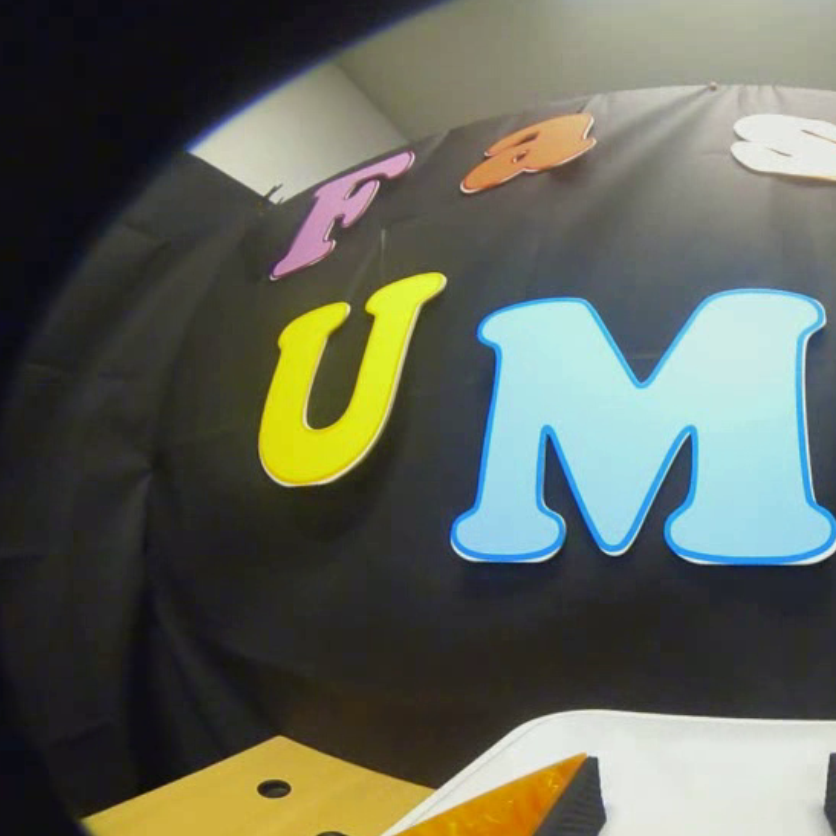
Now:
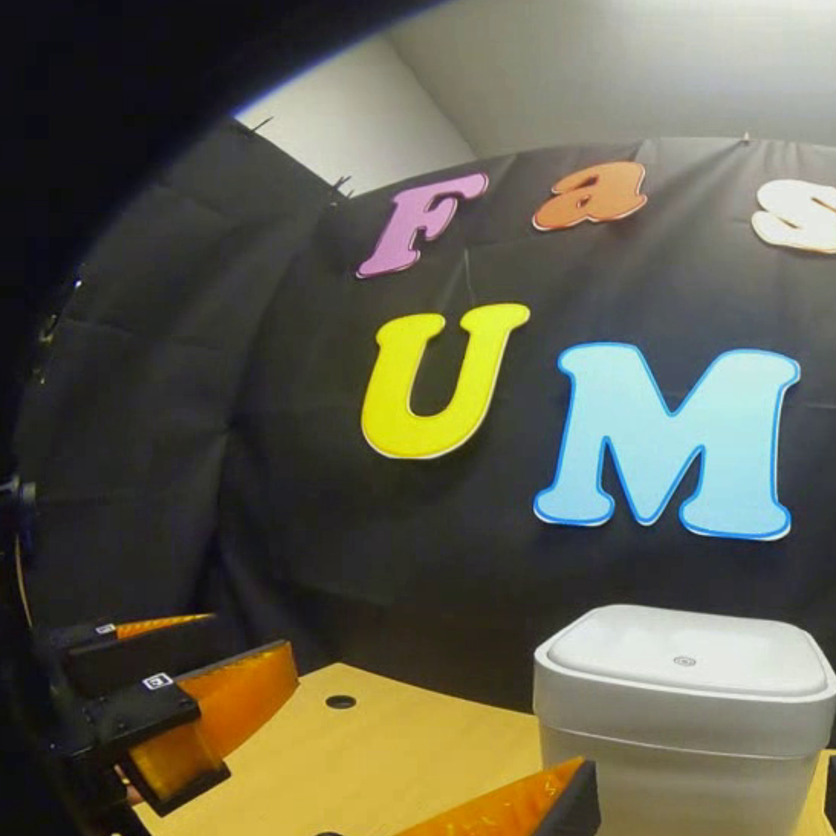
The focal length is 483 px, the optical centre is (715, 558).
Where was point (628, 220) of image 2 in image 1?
[574, 165]
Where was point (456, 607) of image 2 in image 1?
[384, 681]
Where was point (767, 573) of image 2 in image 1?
[810, 619]
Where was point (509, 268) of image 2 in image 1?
[429, 239]
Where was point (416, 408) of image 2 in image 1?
[313, 419]
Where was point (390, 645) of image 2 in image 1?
[331, 726]
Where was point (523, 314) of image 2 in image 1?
[438, 283]
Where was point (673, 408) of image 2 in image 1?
[643, 376]
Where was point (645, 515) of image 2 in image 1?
[613, 540]
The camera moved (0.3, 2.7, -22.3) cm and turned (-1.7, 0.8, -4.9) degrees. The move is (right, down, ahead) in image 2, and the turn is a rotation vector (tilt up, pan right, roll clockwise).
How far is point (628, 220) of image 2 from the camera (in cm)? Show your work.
In image 1: (574, 165)
Lens distortion: too large to triangulate
Depth by eye ≈ 62.0 cm
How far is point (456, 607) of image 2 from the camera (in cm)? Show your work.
In image 1: (384, 681)
Lens distortion: too large to triangulate
Depth by eye ≈ 66.1 cm
